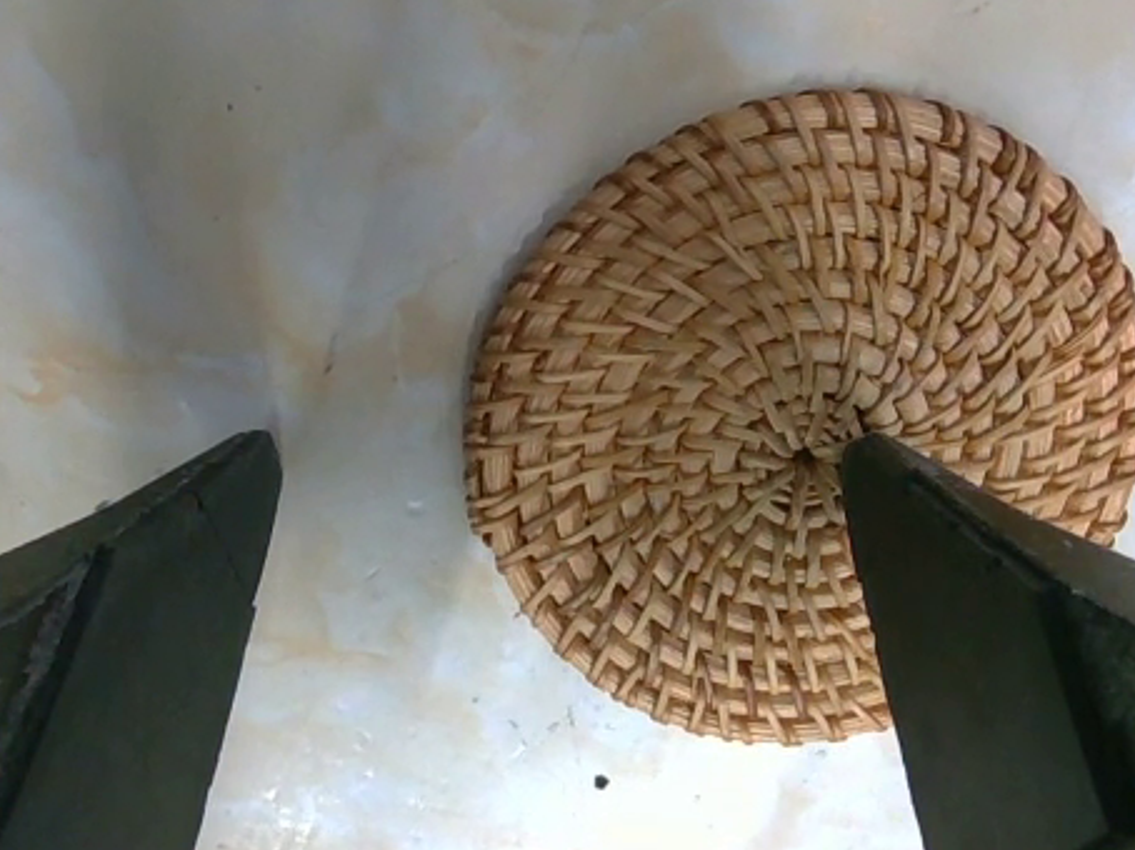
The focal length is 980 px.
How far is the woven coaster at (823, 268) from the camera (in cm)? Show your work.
True size ≈ 10.6 cm
Edge pixels: (535, 624), (1070, 185)
Size in the image = √((1070 − 535)² + (624 − 185)²) = 692 px
Distance = focal length × true size ÷ size in the image = 980 × 10.6 ÷ 692 = 15.0 cm
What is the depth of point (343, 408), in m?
0.151
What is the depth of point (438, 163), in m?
0.142
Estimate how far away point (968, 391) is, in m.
0.147
